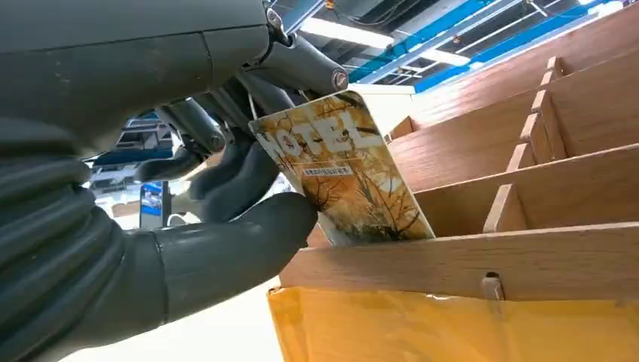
Prompt: Give me the depth of the surface at (603, 186). Use metres.
Response: 0.096 m.

Prompt: Who's closer to the camera, the surface at (409, 145) or the surface at (292, 23)?
Response: The surface at (409, 145).

Prompt: I'm checking: the surface at (438, 111) further than 0.12 m from the camera? Write 1 for yes and 0 for no.
Response: 1

Prompt: How far does the surface at (545, 137) lie from the point of view of this shot? Use metres.
Response: 0.141 m.

